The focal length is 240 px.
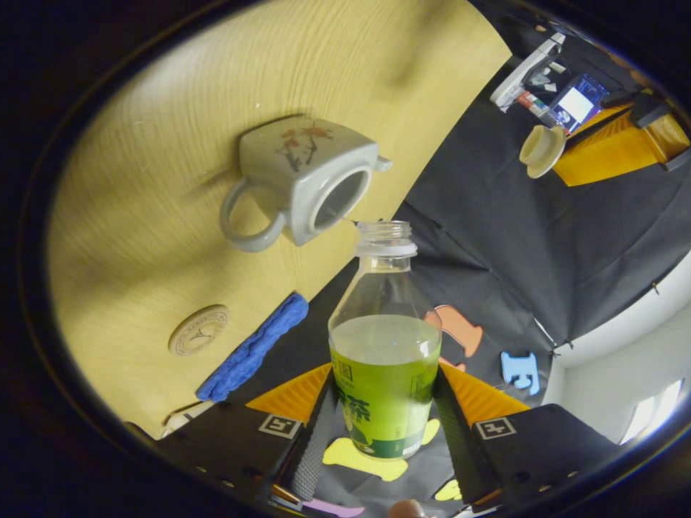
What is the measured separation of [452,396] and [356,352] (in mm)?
52

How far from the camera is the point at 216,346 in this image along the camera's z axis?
0.976 ft

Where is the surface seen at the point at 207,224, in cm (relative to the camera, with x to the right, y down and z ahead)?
(-12.4, -3.5, 17.7)

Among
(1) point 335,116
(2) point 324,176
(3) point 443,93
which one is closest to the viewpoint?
(2) point 324,176

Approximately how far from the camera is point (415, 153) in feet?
1.82

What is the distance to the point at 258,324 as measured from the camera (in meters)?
0.41

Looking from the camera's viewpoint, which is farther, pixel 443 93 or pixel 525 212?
pixel 525 212

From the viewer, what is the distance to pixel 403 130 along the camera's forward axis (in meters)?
0.36

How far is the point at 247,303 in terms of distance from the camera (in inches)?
12.80

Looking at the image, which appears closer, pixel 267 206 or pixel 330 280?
pixel 267 206

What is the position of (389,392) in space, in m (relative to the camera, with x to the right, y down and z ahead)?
(0.018, 0.073, 0.093)

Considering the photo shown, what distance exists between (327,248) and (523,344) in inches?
49.42

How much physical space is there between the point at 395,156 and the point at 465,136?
691 millimetres

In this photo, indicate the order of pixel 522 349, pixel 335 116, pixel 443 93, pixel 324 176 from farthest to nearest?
pixel 522 349, pixel 443 93, pixel 335 116, pixel 324 176

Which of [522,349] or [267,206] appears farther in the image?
[522,349]

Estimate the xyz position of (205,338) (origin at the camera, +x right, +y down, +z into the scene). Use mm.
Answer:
(-196, 116, 254)

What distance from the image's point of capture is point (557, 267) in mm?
801

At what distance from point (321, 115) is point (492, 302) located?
1.16 metres

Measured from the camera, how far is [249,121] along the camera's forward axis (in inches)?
5.48

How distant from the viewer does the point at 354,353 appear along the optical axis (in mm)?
98

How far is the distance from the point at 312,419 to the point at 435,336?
7.3 centimetres

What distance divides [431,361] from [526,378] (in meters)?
1.39

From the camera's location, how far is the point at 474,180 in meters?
0.81
